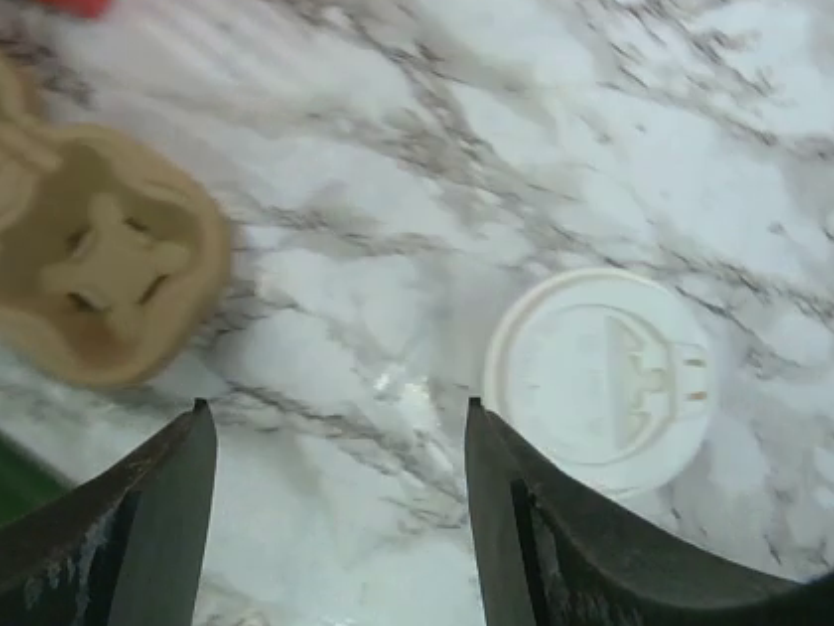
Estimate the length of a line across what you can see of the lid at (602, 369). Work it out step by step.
Physical span ~ 8.4 cm
Edge pixels: (518, 301), (699, 447)
Span in pixels = sqrt((699 - 518)**2 + (447 - 301)**2) = 233 px
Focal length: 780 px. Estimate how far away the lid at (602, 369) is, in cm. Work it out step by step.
Depth = focal length * physical span / span in pixels = 780 * 8.4 / 233 = 28.1 cm
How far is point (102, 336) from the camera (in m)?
0.365
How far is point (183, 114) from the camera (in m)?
0.410
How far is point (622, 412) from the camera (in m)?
0.286
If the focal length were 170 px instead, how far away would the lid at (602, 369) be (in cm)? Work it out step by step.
Depth = focal length * physical span / span in pixels = 170 * 8.4 / 233 = 6.1 cm
